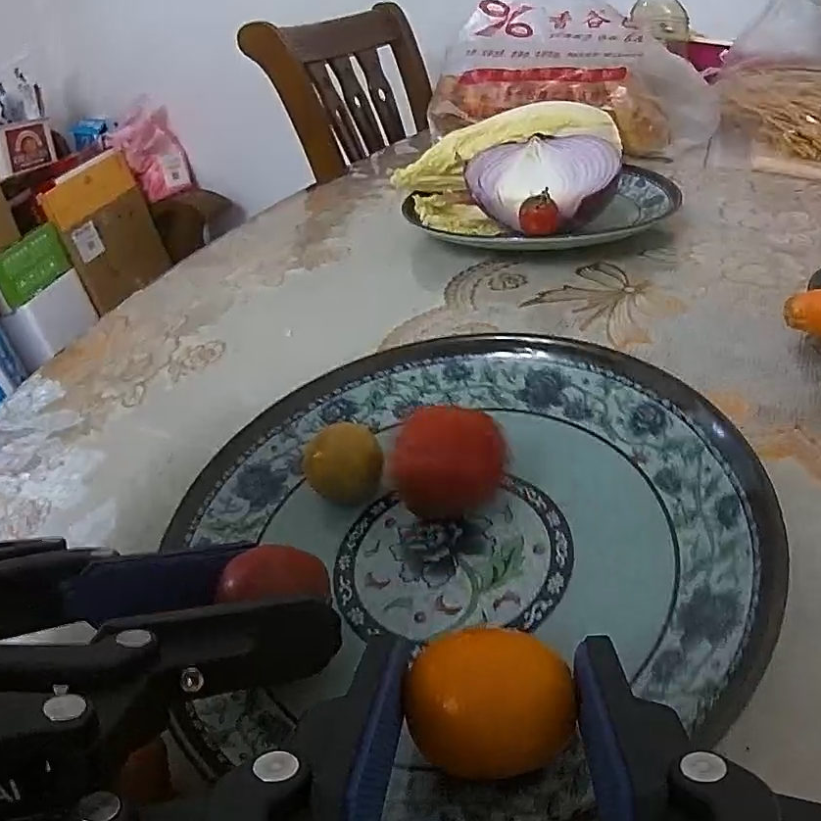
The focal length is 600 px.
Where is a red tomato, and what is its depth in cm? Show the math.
Pixel: (446, 462)
Edge pixels: (390, 462), (505, 462)
Size in the image = 505 - 390 = 115 px
True size ~ 3.2 cm
Distance from the camera = focal length * true size / size in the image = 600 * 3.2 / 115 = 16.7 cm
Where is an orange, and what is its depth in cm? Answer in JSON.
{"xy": [490, 700], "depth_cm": 10.8}
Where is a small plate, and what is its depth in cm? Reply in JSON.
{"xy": [648, 197], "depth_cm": 34.2}
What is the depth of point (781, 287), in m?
0.277
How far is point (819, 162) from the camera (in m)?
0.434
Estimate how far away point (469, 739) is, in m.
0.107
